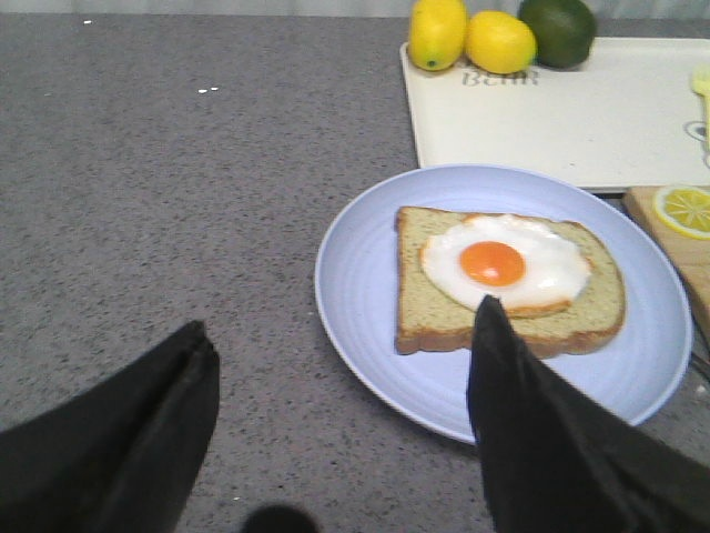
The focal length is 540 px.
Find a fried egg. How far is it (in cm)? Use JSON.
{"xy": [508, 258], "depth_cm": 34.3}
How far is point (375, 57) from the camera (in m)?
0.609
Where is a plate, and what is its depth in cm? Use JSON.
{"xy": [635, 372], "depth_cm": 31.9}
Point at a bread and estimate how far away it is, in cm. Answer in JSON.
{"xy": [435, 322], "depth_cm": 32.3}
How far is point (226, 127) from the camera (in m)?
0.505
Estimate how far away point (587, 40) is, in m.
0.555
